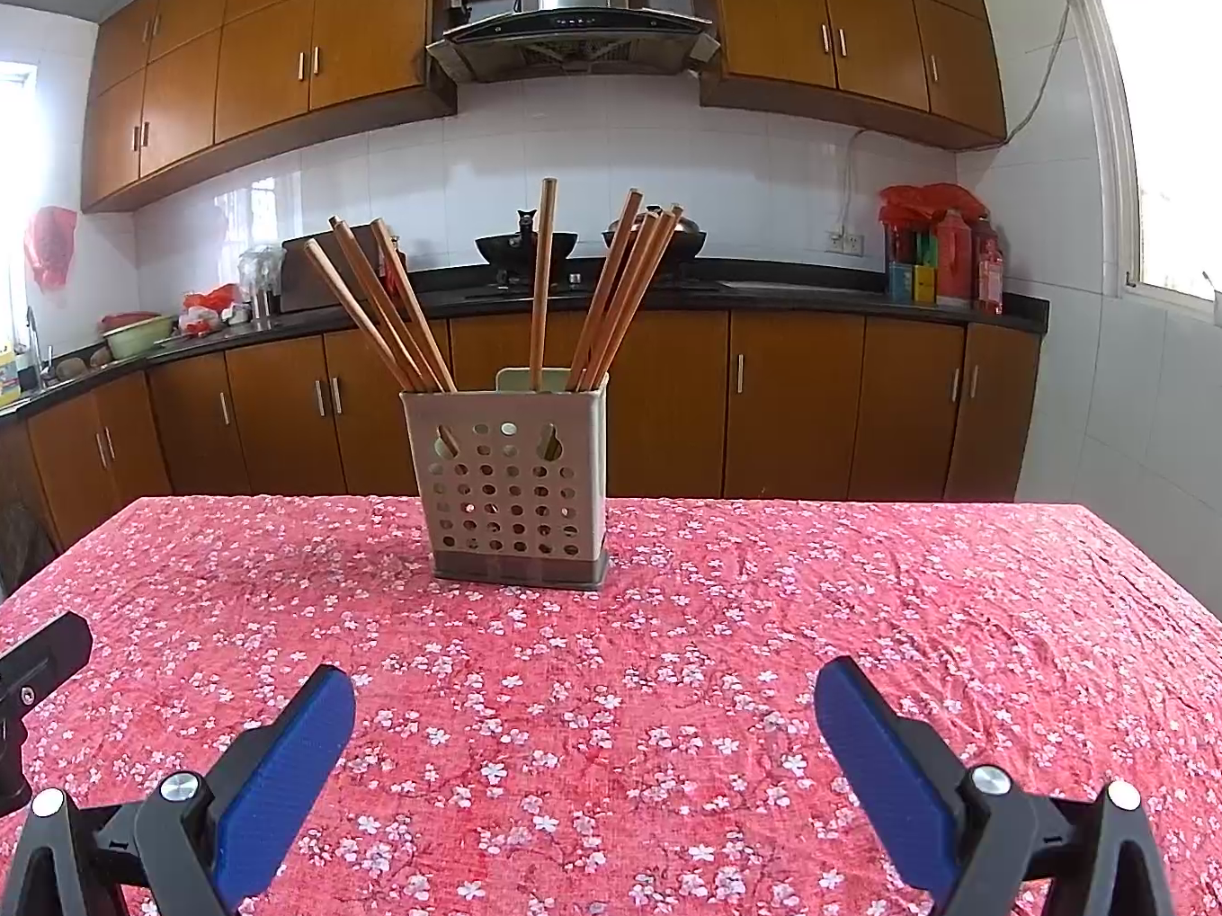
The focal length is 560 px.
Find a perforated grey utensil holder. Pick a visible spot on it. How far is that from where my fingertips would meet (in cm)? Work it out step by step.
Where the fingertips would meet: pixel (590, 660), depth ≈ 12.9 cm
Perforated grey utensil holder: pixel (509, 464), depth ≈ 34.7 cm
Ahead = object depth - fingertip depth = 34.7 - 12.9 = 21.8 cm
Right of the fingertips ≈ -4.9 cm
Down from the fingertips ≈ -6.4 cm
Straight-line distance = sqrt(ahead^2 + right^2 + down^2) = sqrt(21.8^2 + (-4.9)^2 + (-6.4)^2) = 23.2 cm
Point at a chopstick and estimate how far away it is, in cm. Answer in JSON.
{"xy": [619, 244], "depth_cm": 24.9}
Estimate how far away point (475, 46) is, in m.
1.185
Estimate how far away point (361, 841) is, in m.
0.195
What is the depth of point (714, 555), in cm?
41.9
